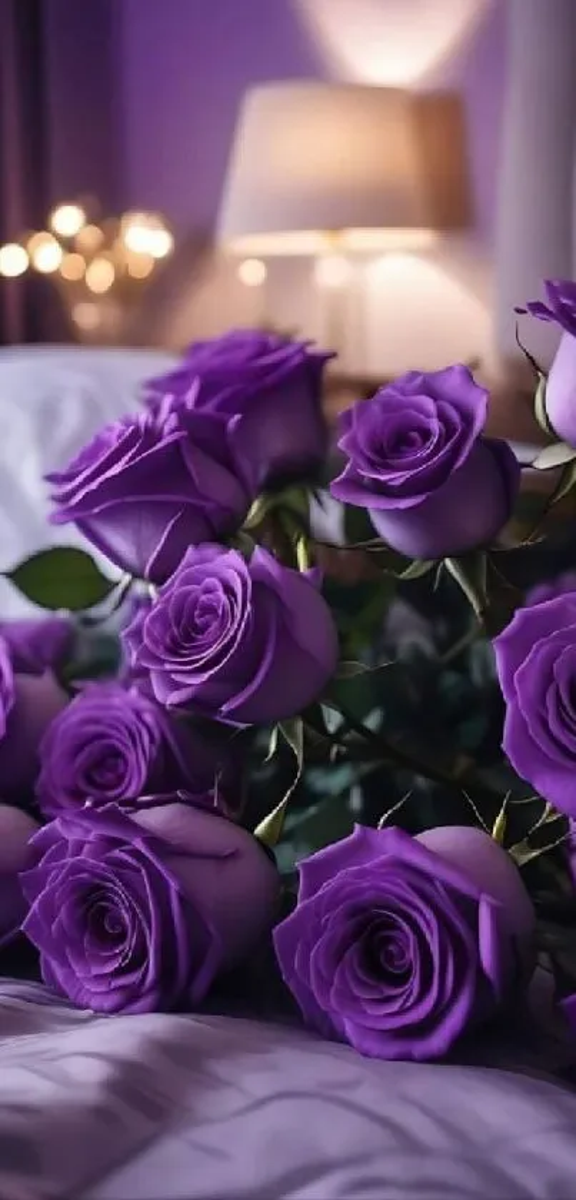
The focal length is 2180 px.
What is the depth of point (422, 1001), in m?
0.687
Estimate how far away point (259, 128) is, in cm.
244.4
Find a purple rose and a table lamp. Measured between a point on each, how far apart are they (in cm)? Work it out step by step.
Purple rose: at (403, 940), depth ≈ 69.4 cm
Table lamp: at (342, 176), depth ≈ 239.2 cm
Offset across the image ≈ 57.4 cm
Depth offset = 239.2 − 69.4 = 169.8 cm
Total distance = √(offset across the image² + depth offset²) = √(57.4² + 169.8²) = 179.2 cm
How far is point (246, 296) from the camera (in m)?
2.971
